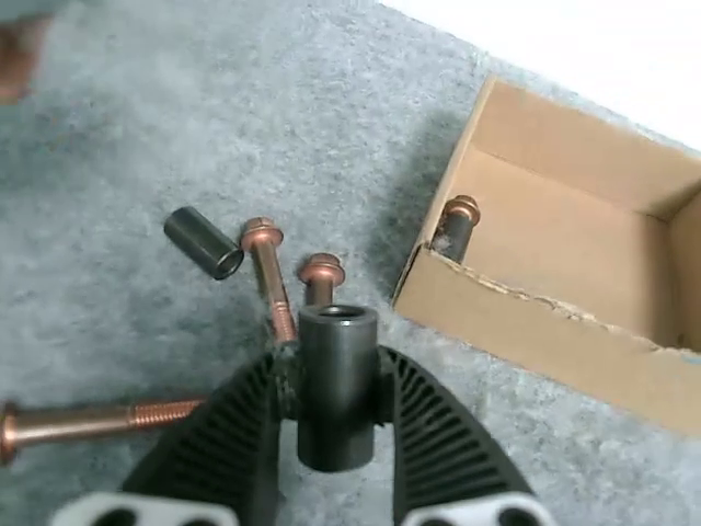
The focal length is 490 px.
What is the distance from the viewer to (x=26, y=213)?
218mm

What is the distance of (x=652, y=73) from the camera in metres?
0.38

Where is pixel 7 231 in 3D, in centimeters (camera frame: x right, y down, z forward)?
(-15.1, -1.4, 20.9)

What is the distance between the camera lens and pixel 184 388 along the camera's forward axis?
0.18 metres

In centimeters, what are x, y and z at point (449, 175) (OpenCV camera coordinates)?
(3.8, -3.9, 22.0)

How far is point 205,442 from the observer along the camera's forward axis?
0.09 meters

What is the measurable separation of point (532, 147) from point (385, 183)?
0.326 feet

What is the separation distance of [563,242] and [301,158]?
0.16 meters

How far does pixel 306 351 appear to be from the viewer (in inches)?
4.30

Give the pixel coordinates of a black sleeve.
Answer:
(336,341)

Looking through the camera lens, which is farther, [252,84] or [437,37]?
[437,37]

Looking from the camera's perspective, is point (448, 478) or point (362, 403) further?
point (362, 403)

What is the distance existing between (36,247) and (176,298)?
6.3 cm

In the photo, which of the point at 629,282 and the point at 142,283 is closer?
the point at 142,283

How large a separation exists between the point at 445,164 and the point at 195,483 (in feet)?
0.86

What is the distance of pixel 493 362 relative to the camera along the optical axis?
0.22 m

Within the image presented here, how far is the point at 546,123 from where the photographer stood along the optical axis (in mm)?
294

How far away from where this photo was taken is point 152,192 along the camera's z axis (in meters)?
0.24
